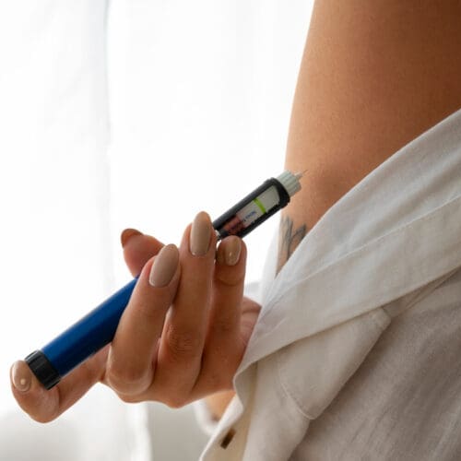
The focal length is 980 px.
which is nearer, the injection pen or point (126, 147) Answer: The injection pen
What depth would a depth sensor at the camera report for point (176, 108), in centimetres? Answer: 63.6 centimeters
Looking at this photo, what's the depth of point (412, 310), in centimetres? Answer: 45.1 centimeters
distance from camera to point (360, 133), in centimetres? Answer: 48.6 centimeters
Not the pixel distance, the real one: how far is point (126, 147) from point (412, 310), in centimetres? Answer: 24.7 centimeters
